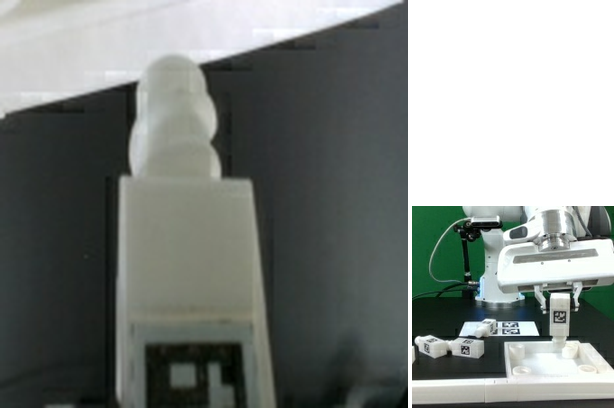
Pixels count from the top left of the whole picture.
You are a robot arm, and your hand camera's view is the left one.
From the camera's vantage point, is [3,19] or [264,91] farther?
[264,91]

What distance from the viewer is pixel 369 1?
0.585ft

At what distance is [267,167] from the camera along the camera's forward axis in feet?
0.89

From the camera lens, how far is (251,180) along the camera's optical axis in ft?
0.91

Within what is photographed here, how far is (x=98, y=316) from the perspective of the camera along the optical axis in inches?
13.14

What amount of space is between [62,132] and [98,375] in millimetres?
195

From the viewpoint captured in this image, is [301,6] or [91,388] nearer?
[301,6]

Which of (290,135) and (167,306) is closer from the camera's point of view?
(167,306)

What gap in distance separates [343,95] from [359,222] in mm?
90

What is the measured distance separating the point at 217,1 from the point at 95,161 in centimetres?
11.0

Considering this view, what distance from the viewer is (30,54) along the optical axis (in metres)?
0.16

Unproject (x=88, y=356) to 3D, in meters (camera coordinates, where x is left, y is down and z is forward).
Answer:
(0.104, 0.077, 0.365)

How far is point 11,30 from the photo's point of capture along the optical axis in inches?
6.19

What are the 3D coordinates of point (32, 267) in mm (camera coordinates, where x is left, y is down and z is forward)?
(121, 25, 288)

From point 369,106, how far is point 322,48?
48 mm

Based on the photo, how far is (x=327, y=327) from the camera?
40.5 cm

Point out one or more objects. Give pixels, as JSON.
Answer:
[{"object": "leg", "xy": [190, 293]}]

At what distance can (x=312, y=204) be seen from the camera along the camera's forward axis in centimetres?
29.9
